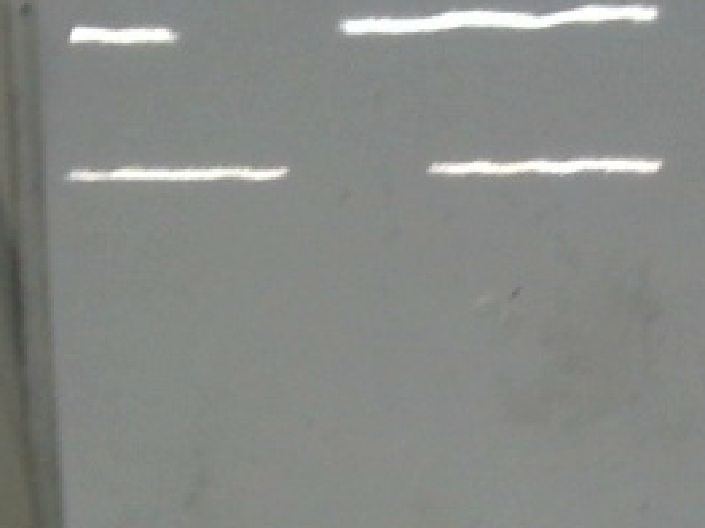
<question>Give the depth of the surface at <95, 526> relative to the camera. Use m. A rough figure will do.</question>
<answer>0.67 metres</answer>
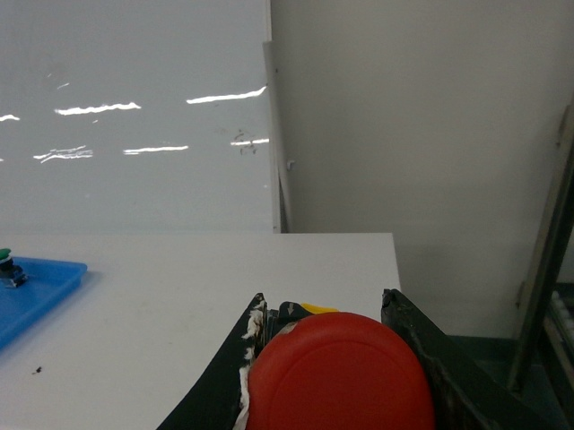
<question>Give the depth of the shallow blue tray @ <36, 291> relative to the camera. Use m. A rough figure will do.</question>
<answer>0.68 metres</answer>
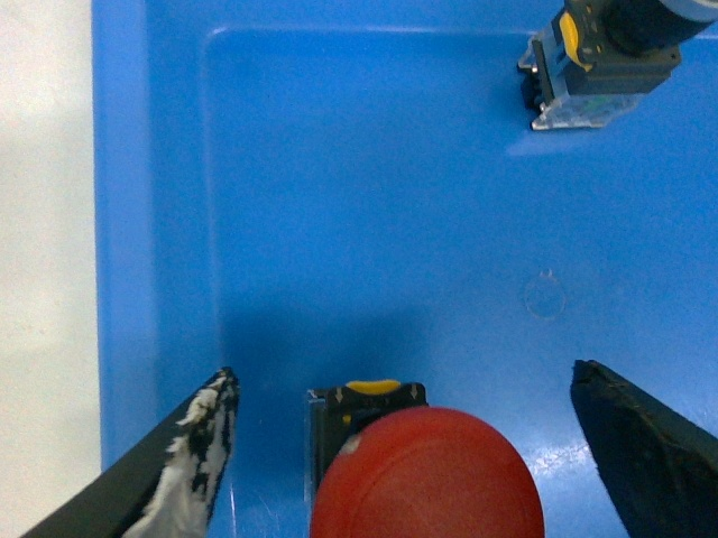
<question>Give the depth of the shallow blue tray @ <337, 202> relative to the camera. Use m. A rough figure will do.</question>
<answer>0.15 metres</answer>
